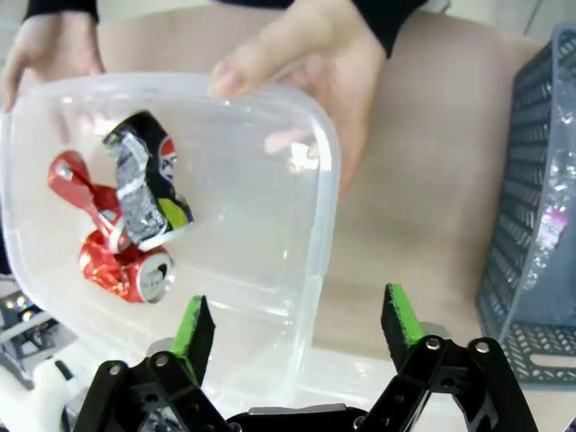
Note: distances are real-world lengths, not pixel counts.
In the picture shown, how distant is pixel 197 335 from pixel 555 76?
0.856 feet

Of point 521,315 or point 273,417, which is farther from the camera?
point 521,315

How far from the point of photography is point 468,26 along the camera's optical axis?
0.277m

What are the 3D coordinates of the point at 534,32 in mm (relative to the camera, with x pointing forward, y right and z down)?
(250, 274, -214)

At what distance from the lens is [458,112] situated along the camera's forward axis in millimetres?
302

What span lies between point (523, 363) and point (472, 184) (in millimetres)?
194

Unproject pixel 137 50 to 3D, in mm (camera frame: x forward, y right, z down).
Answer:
(403, -231, -256)

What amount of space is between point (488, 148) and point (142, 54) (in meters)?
0.471

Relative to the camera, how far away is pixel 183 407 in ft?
0.269

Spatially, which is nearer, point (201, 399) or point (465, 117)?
point (201, 399)

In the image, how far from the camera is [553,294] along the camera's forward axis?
0.294m

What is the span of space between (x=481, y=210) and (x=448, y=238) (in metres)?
0.049

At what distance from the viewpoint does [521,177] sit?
0.771 ft

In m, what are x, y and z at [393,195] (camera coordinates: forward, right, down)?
(0.341, 0.109, -0.029)

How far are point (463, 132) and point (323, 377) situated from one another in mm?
351

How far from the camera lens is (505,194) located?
0.285 metres

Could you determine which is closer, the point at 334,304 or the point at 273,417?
the point at 273,417

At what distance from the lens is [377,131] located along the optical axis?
0.333 metres

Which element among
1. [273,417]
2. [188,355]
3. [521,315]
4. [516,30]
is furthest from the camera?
[521,315]

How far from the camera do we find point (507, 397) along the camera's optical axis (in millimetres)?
72

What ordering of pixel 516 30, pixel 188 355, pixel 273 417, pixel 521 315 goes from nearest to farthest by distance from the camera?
pixel 273 417, pixel 188 355, pixel 516 30, pixel 521 315

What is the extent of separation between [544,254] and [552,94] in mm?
210

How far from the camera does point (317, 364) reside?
406 mm
